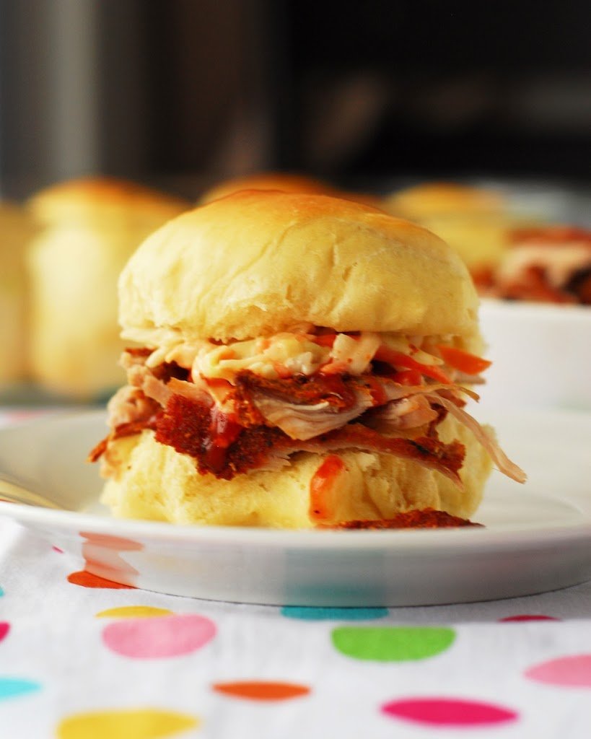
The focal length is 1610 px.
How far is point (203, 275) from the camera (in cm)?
29.6
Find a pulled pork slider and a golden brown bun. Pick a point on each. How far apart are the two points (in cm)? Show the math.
Pulled pork slider: at (297, 371), depth ≈ 28.8 cm
Golden brown bun: at (285, 488), depth ≈ 29.4 cm
Difference in the image plane ≈ 2.1 cm
Depth difference = 29.4 - 28.8 = 0.6 cm
Total distance = √(difference in the image plane² + depth difference²) = √(2.1² + 0.6²) = 2.2 cm
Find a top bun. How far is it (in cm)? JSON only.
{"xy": [293, 273], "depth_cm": 28.9}
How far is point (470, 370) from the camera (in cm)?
31.8
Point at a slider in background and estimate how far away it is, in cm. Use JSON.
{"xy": [85, 278], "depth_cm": 48.4}
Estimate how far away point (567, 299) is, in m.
0.440
